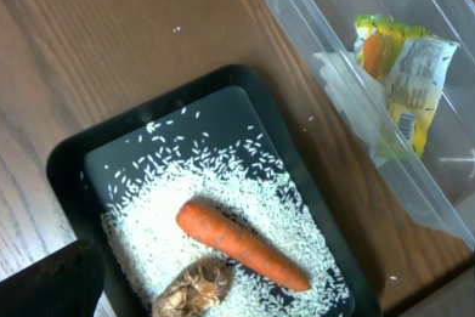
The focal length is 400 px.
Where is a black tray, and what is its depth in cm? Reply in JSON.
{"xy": [82, 201], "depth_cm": 33.5}
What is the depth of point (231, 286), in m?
0.35
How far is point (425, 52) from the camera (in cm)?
37.9
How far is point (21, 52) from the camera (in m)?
0.35
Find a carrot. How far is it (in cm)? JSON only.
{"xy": [203, 222], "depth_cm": 33.2}
